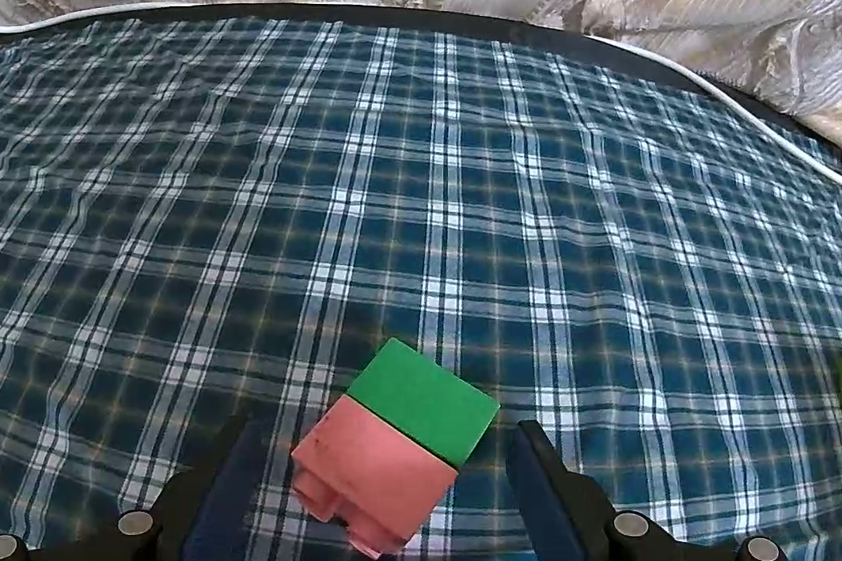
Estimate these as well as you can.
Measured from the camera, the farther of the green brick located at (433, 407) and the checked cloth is the checked cloth.
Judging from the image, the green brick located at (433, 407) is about 0.031 meters long.
